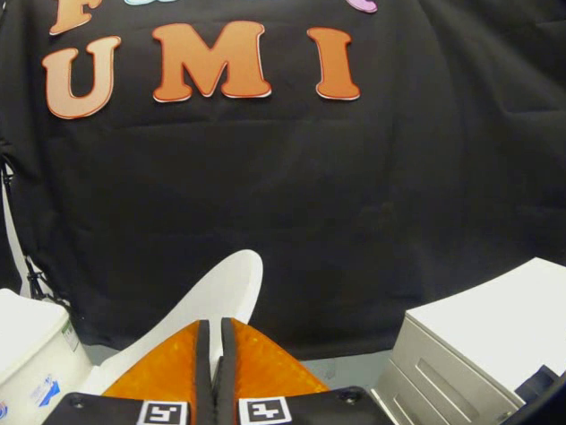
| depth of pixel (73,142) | 34.7in. |
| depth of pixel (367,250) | 47.3in. |
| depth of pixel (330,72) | 40.1in. |
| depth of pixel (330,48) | 39.3in. |
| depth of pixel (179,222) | 40.5in. |
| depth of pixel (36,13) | 25.9in. |
